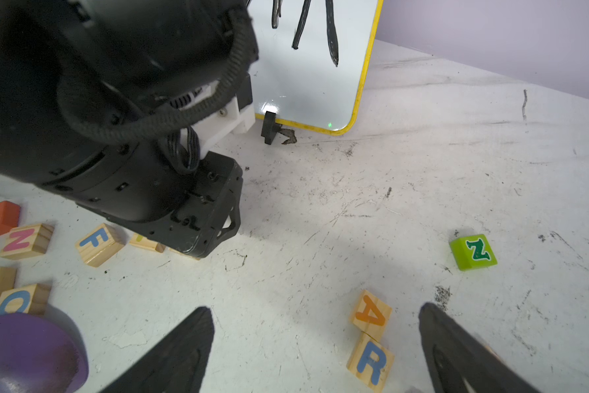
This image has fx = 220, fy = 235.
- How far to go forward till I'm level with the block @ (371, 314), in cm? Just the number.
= 7.2
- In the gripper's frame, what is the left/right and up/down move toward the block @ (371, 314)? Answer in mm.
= 53 to the right, 96 down
